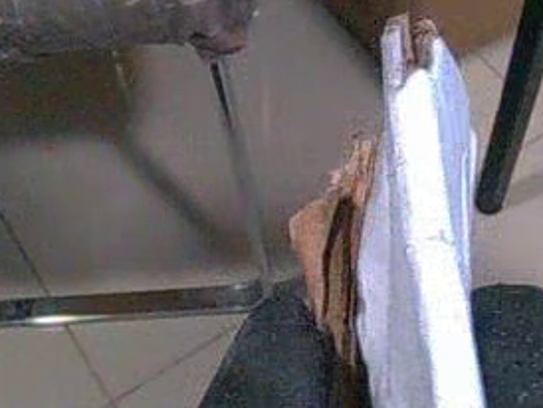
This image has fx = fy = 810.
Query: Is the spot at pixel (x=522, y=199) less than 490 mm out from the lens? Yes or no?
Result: No
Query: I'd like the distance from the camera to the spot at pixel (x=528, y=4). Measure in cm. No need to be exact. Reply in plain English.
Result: From the viewpoint of this photo, the spot at pixel (x=528, y=4) is 63 cm away.
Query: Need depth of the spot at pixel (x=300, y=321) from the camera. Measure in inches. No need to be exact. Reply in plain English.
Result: The spot at pixel (x=300, y=321) is at a depth of 3 in.
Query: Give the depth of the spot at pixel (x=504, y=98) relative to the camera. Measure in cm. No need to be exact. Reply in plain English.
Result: From where the picture was taken, the spot at pixel (x=504, y=98) is about 72 cm away.
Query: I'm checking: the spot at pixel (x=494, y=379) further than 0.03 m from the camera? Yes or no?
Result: Yes
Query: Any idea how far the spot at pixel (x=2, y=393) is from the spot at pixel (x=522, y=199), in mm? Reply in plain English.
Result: As the crow flies, the spot at pixel (x=2, y=393) to the spot at pixel (x=522, y=199) is 573 mm.
